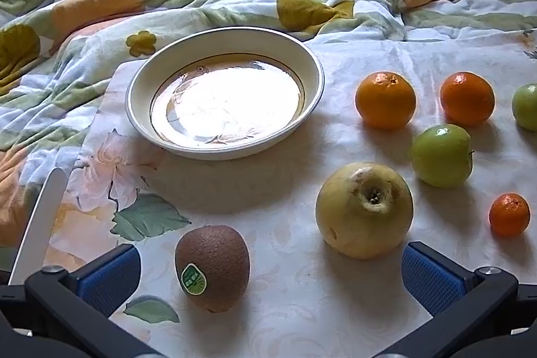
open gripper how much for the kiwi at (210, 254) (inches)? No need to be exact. 2 in
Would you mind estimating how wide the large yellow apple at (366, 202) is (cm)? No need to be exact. 7 cm
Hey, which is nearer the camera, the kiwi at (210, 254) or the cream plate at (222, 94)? the kiwi
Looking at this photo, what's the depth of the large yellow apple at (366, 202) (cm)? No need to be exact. 27 cm
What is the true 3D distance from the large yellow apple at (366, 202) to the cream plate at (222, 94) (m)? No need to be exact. 0.21 m
